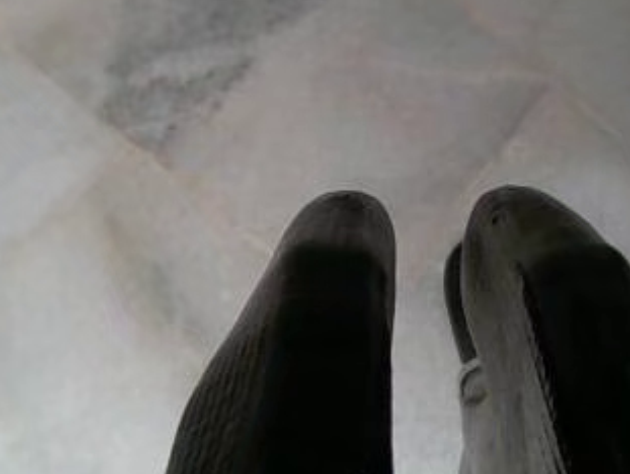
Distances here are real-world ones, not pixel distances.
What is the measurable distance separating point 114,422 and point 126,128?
0.822 ft

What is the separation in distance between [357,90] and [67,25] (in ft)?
0.865

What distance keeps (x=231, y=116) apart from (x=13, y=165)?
0.658 feet

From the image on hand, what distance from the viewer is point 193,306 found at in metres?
0.709

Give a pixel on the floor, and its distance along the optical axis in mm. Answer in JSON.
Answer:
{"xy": [21, 82], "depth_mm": 729}

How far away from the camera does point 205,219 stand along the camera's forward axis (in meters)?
0.705

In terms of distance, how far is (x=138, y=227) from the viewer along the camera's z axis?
715 mm

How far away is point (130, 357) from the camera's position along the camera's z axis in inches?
28.37

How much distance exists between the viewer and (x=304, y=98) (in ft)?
2.250

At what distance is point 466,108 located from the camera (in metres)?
0.664

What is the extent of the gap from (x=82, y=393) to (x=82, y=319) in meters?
0.064

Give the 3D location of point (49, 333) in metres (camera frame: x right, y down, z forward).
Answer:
(-0.227, 0.081, 0.732)

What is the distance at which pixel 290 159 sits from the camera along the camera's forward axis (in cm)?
69.0

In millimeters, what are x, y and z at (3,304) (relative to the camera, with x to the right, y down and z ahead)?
(-270, 58, 738)

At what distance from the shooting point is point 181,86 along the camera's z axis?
704 millimetres
